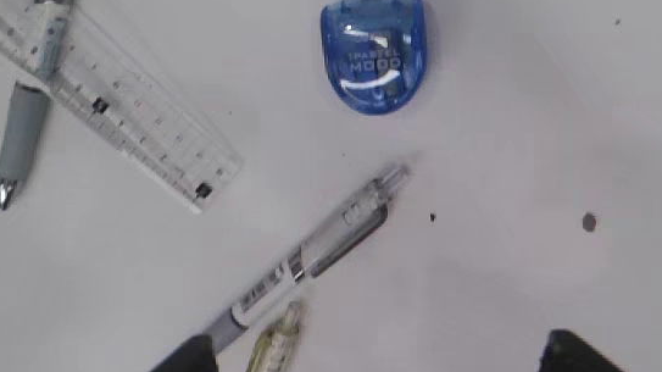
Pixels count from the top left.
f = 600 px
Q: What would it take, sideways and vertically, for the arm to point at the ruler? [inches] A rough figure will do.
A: Left by 4 inches / up by 1 inch
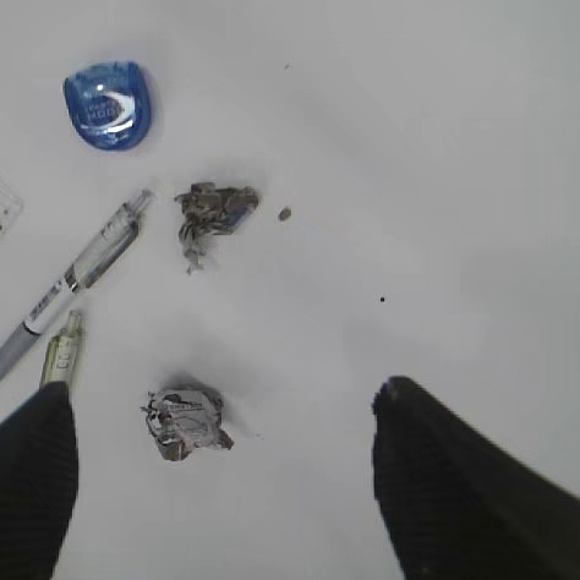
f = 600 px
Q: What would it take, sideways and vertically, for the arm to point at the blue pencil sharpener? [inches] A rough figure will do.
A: Left by 2 inches / up by 1 inch
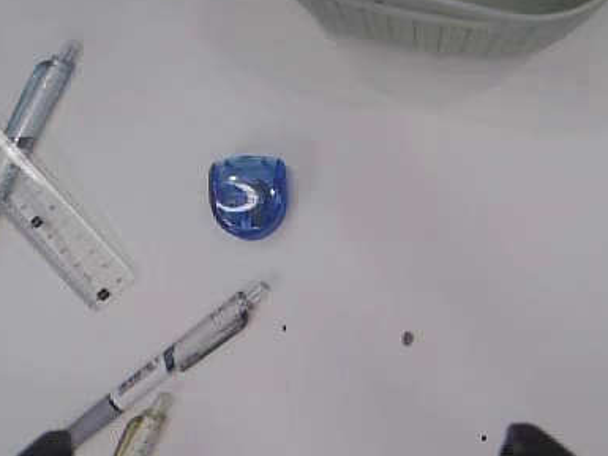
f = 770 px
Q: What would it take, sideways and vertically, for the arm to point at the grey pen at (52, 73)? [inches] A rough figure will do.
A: Left by 4 inches / up by 0 inches
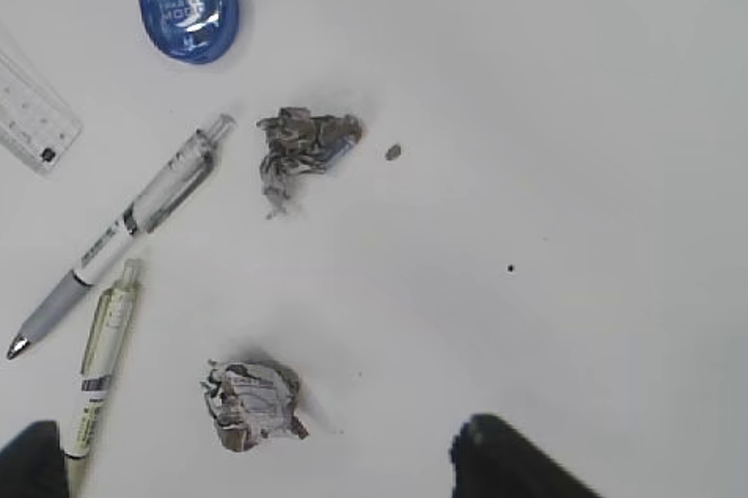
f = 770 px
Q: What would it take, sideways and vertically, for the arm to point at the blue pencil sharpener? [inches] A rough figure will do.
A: Left by 1 inch / up by 2 inches
